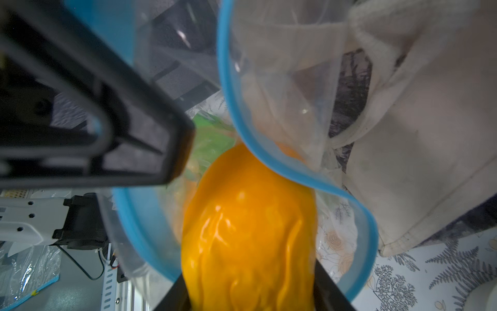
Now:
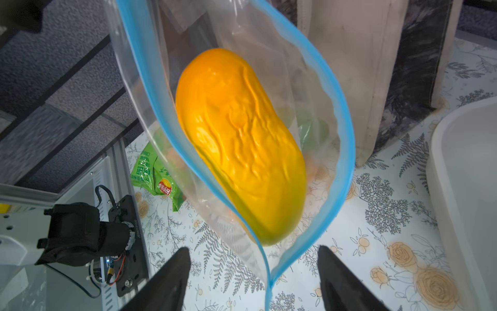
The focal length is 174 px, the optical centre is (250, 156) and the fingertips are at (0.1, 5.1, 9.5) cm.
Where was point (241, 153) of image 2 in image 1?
out of view
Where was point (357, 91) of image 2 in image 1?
[409, 205]
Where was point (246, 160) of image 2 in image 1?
out of view
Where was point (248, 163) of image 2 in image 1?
out of view
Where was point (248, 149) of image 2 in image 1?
out of view
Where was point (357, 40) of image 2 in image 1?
[433, 155]
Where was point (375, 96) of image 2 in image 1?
[432, 216]
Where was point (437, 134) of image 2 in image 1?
out of view
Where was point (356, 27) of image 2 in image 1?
[437, 142]
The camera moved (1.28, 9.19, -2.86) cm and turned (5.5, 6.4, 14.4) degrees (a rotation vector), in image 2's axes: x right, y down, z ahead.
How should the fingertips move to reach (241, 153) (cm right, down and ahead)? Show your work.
Same point in image 1: out of view, so can't triangulate
Estimated depth ≈ 9.0 cm
Right of the camera = (x − centre x) × depth ÷ focal length = (241 − 250) × 9.0 ÷ 174 = -0.5 cm
Down from the camera = (y − centre y) × depth ÷ focal length = (153 − 156) × 9.0 ÷ 174 = -0.2 cm
Offset = (right, down, depth) − fingertips = (-0.5, -0.2, 9.0) − (0.1, 5.1, 9.5) = (-0.6, -5.3, -0.5) cm
Between the fingers? no
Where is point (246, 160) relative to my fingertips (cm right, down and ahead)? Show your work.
Same point in image 1: out of view, so can't triangulate
Estimated depth ≈ 9.1 cm
Right of the camera = (x − centre x) × depth ÷ focal length = (246 − 250) × 9.1 ÷ 174 = -0.2 cm
Down from the camera = (y − centre y) × depth ÷ focal length = (160 − 156) × 9.1 ÷ 174 = 0.2 cm
Offset = (right, down, depth) − fingertips = (-0.2, 0.2, 9.1) − (0.1, 5.1, 9.5) = (-0.3, -4.9, -0.4) cm
Between the fingers? no
